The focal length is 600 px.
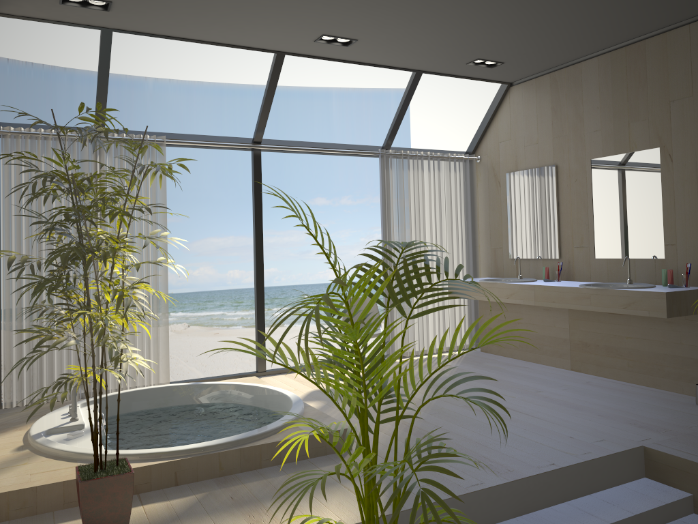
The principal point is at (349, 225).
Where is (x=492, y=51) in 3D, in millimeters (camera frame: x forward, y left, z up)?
(5096, -1212, 1470)

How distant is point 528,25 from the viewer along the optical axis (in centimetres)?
451

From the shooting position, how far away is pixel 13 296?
4471mm

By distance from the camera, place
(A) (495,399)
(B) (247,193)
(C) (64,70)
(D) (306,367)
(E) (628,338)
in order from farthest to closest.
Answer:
1. (B) (247,193)
2. (C) (64,70)
3. (E) (628,338)
4. (A) (495,399)
5. (D) (306,367)

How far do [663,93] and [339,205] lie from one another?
39.7 ft

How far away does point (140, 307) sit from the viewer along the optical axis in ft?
7.44

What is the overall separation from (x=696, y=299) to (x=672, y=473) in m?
1.51

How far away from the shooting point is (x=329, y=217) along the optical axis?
16.4m

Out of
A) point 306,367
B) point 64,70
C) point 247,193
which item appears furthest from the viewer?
point 247,193

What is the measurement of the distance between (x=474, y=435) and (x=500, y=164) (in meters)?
3.39

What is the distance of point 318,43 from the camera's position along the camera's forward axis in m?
4.77

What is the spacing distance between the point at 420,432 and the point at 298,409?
0.75 m

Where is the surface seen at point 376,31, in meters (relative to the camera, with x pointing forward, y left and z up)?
(4.54, -0.21, 1.46)

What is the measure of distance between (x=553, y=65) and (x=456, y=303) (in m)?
2.54

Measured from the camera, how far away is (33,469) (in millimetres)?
2869

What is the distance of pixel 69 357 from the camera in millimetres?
4586

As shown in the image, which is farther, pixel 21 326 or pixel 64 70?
pixel 64 70

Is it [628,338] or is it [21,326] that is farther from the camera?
[628,338]

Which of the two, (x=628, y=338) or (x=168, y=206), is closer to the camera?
(x=628, y=338)

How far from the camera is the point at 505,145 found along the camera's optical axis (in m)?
6.21

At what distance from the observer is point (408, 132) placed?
16.8 m

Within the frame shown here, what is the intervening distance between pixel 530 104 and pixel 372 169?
1081 centimetres

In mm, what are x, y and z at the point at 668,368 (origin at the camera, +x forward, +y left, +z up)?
(4495, -2379, -1059)
